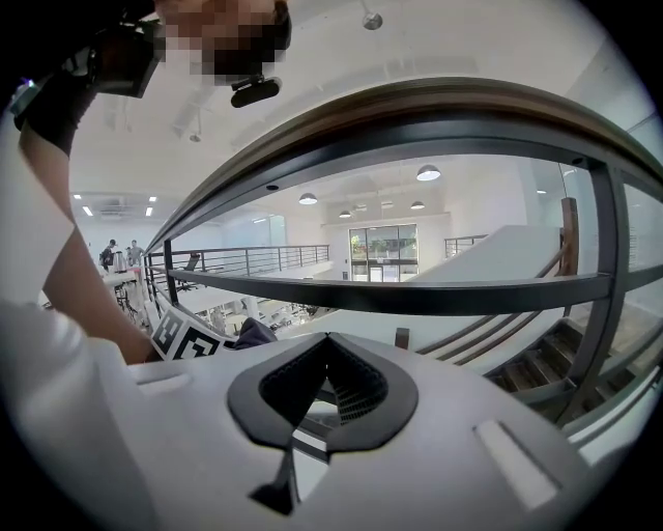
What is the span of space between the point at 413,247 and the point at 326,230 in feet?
13.627

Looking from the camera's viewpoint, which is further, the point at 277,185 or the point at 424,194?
the point at 424,194

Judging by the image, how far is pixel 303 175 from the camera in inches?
7.44

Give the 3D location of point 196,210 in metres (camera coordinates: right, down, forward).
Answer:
(-0.309, -0.117, 0.294)

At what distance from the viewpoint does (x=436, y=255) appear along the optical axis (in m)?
5.914

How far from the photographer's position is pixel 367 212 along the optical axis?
21.418ft

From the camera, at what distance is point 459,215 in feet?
13.236

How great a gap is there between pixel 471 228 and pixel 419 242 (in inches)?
116.21

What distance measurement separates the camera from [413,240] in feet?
20.780

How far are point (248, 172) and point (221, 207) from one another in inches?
5.03

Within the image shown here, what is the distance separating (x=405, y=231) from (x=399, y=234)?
304 mm

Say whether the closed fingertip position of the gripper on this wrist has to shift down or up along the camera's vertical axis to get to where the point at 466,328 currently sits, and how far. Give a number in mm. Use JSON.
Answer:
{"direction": "down", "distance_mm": 599}

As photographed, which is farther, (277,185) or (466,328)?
(466,328)

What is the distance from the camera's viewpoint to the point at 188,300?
240.1cm

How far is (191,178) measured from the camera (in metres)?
2.426

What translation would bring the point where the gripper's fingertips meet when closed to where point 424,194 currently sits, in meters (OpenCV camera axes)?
(3.847, -2.700, 5.403)

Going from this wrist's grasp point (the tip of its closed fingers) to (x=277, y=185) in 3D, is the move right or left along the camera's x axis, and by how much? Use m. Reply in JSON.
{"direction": "left", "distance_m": 0.068}

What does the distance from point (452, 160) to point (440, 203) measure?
2211mm

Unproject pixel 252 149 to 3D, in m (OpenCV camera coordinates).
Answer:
(-0.108, -0.155, 0.182)

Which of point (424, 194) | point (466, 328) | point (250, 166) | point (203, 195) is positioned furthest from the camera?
point (424, 194)

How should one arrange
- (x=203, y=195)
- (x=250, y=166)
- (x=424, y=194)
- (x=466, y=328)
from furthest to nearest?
1. (x=424, y=194)
2. (x=466, y=328)
3. (x=203, y=195)
4. (x=250, y=166)

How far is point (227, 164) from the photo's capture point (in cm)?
20.9

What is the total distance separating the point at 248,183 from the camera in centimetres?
20.5

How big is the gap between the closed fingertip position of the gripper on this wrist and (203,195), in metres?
0.344

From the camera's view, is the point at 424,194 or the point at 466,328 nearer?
the point at 466,328

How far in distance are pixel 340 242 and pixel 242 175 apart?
7.361 meters

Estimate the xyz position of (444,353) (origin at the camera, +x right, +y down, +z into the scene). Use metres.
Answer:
(1.176, 0.944, 1.245)
